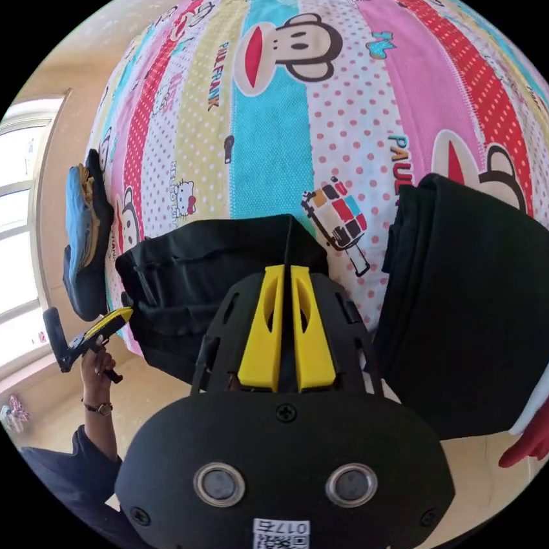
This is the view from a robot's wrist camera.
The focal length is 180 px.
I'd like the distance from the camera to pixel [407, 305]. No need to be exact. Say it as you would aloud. fifteen centimetres
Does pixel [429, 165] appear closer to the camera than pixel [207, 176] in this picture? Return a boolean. true
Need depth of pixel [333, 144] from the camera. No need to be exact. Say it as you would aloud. twenty-one centimetres
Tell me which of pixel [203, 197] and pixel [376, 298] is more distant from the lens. pixel [203, 197]
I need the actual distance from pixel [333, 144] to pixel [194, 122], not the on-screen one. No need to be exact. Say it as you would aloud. twenty-nine centimetres
